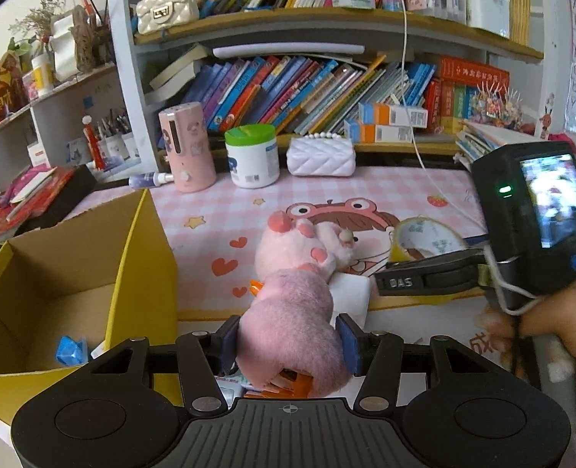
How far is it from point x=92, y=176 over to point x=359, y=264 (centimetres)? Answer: 71.5cm
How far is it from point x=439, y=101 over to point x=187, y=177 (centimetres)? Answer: 62.1cm
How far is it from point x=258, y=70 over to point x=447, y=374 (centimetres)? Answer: 63.1cm
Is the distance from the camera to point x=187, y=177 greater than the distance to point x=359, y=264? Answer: yes
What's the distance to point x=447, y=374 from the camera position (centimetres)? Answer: 6.3cm
